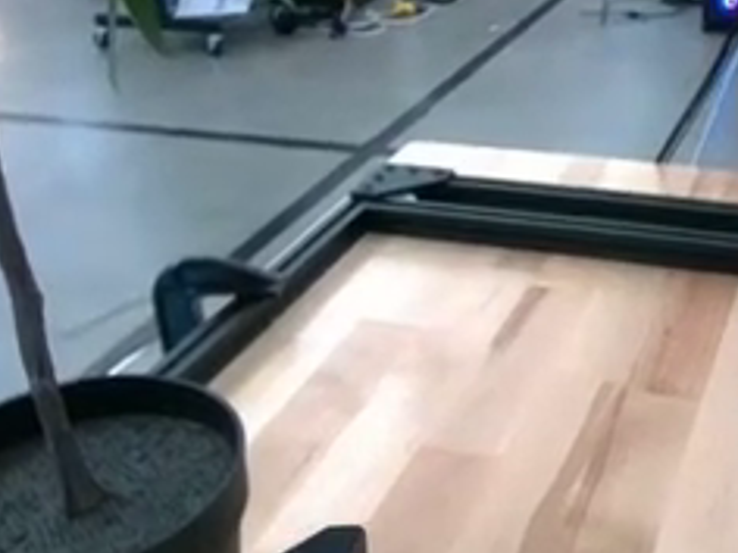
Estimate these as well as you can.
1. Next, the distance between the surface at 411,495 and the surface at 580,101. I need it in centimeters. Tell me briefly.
From the surface at 411,495 to the surface at 580,101 it is 325.4 cm.
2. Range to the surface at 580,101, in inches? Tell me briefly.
The distance from the camera to the surface at 580,101 is 140.7 in.
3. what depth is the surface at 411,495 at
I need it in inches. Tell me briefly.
The depth of the surface at 411,495 is 19.1 in.
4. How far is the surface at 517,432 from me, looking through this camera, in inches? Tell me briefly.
The surface at 517,432 sits 20.5 in from the camera.
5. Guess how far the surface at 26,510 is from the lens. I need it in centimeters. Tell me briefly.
The camera sees the surface at 26,510 at a depth of 37.4 cm.
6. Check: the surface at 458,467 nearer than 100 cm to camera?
Yes
